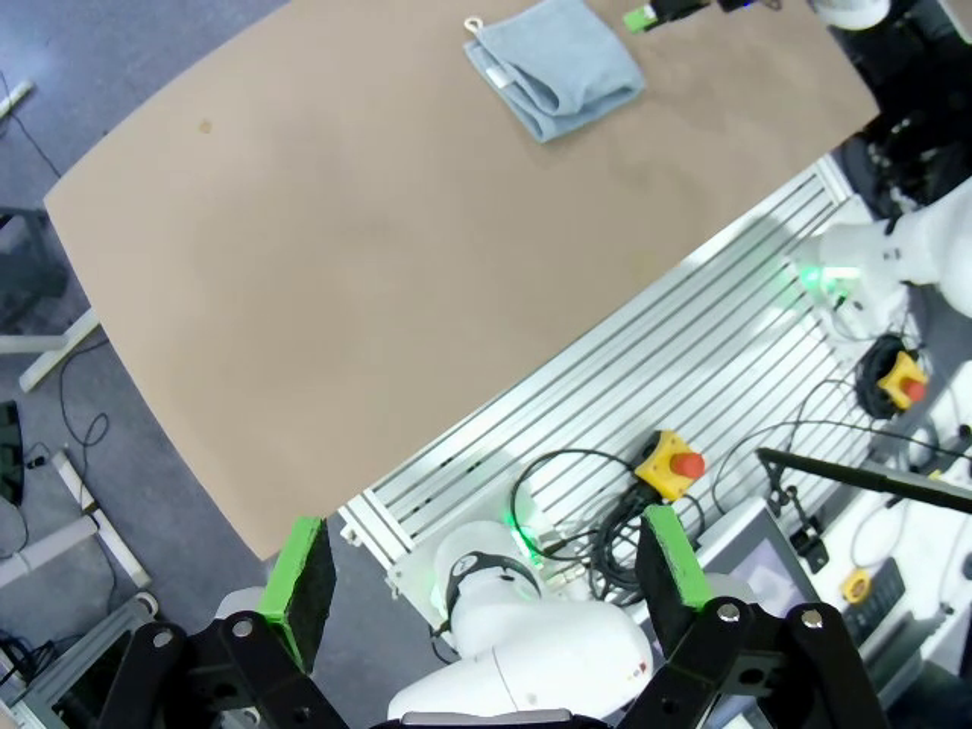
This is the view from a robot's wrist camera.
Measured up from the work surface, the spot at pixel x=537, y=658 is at 0.249 meters.
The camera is 0.645 meters above the work surface.
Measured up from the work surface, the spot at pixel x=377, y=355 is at 0.000 meters.
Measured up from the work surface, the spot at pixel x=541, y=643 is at 0.238 meters.
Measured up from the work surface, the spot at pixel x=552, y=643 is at 0.241 meters.
